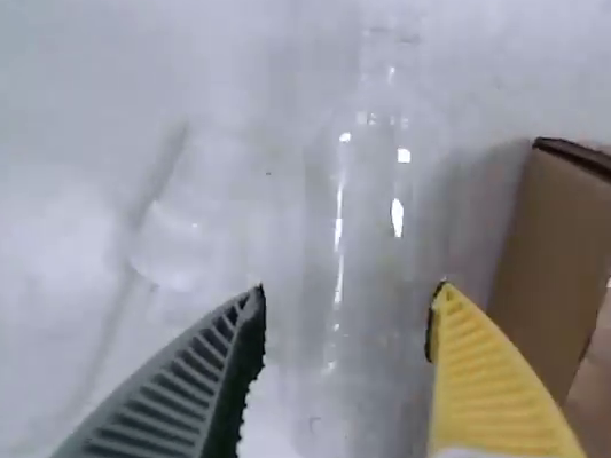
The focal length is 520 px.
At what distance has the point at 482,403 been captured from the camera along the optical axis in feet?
0.28

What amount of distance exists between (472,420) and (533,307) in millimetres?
66

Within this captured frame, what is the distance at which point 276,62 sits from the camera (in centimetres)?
12.6

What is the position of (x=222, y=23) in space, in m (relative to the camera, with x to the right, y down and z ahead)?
(-0.020, -0.049, 0.122)

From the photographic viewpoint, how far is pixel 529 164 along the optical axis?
141mm

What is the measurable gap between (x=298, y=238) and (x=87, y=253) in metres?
0.06

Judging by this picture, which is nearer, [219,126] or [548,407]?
[548,407]

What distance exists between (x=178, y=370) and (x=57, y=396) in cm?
9.5

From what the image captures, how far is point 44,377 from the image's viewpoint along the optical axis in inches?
6.60

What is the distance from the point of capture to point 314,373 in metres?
0.17

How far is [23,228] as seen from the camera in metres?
0.14

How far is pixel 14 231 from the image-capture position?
145 mm

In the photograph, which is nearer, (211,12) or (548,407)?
(548,407)

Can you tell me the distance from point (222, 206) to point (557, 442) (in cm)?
9.6

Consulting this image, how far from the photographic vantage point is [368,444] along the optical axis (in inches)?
7.27

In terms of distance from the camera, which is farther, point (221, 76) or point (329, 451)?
point (329, 451)

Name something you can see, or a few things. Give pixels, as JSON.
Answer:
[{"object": "clear bottle", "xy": [365, 265]}]

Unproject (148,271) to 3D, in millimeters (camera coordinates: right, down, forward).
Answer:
(-46, 13, 151)
